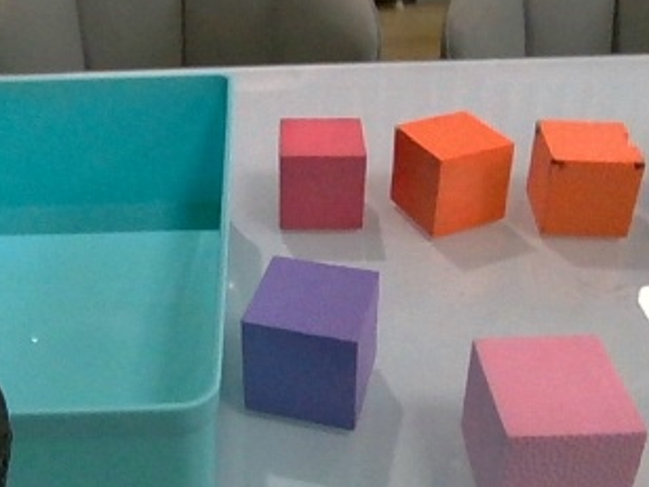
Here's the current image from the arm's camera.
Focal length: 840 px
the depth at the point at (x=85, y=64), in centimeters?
97.2 centimeters.
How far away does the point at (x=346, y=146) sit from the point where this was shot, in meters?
0.567 meters.
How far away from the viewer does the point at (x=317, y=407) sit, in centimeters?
43.2 centimeters.
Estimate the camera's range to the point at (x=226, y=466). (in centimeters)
41.8 centimeters.
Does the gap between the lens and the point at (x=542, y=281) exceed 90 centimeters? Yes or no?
No.
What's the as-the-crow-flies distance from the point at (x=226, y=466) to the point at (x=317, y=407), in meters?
0.054 meters.
